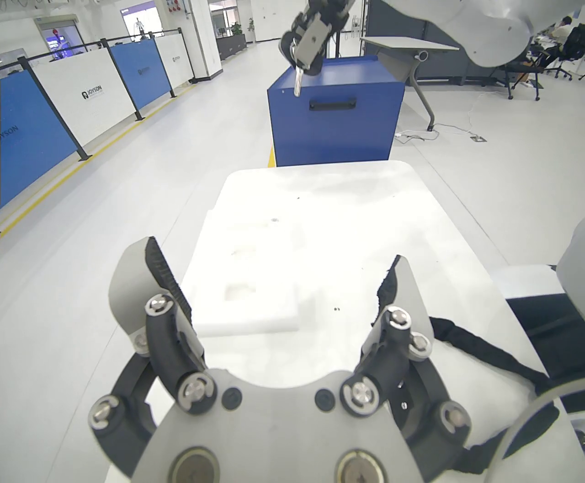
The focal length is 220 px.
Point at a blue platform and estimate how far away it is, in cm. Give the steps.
Position in the image: (344, 116)
Opposite edges: (270, 115), (400, 106)
Apparent size = √((400 − 270)² + (115 − 106)²) = 130 px
Physical size ≈ 40.3 cm
Depth = focal length × physical size ÷ apparent size = 220 × 40.3 ÷ 130 = 68.2 cm
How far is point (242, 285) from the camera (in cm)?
39.6
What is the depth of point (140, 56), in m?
3.488
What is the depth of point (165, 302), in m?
0.088
